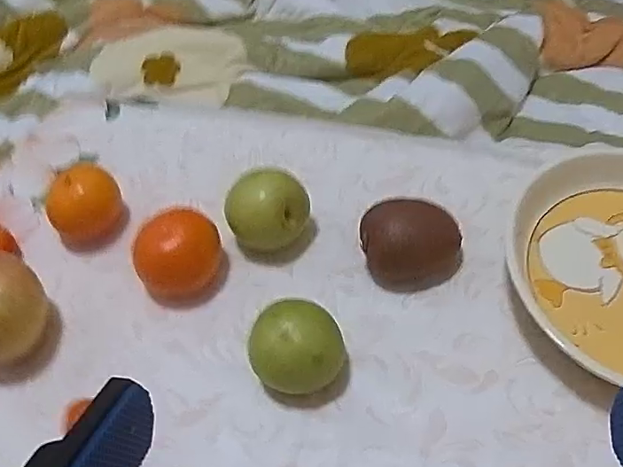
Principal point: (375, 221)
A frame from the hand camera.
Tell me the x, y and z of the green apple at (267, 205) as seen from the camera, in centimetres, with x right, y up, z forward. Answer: (-6.9, 1.7, 33.1)
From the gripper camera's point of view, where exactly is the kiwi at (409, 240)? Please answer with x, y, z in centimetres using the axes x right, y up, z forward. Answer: (1.8, -0.5, 32.5)
